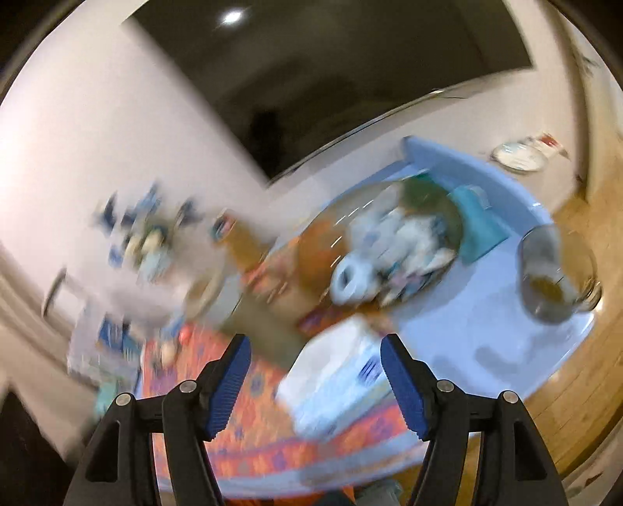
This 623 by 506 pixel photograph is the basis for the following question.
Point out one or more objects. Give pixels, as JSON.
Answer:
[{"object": "glass cup", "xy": [557, 273]}, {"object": "glass bowl", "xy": [389, 249]}]

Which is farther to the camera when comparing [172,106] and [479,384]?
[172,106]

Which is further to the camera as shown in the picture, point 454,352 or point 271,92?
point 271,92

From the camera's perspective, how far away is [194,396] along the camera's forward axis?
67 mm

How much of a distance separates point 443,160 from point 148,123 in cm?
64.3

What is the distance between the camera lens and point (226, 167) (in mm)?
500

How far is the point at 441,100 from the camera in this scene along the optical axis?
0.458 metres

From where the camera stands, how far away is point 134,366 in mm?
667

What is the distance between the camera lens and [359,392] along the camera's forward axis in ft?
0.734

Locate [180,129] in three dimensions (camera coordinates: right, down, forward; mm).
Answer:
(-300, -332, 409)

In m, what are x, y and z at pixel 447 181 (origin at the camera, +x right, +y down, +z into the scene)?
(0.274, -0.193, 0.409)

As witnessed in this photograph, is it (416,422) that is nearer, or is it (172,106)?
(416,422)

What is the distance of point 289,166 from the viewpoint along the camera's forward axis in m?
0.440

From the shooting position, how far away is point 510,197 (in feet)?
0.826

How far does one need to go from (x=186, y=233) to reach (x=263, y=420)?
50.1 centimetres

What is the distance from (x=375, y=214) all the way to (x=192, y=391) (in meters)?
0.324

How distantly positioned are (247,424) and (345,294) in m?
0.264

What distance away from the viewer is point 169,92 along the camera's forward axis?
0.342 metres
